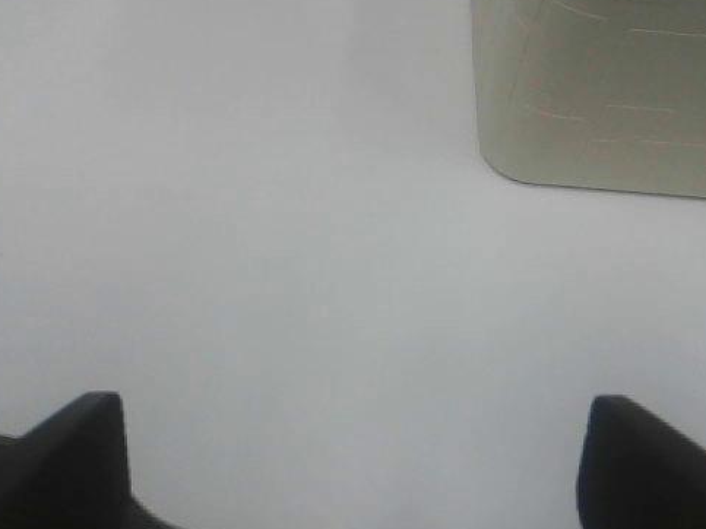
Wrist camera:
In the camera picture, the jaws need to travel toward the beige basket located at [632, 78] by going up.
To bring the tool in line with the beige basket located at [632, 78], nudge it right.
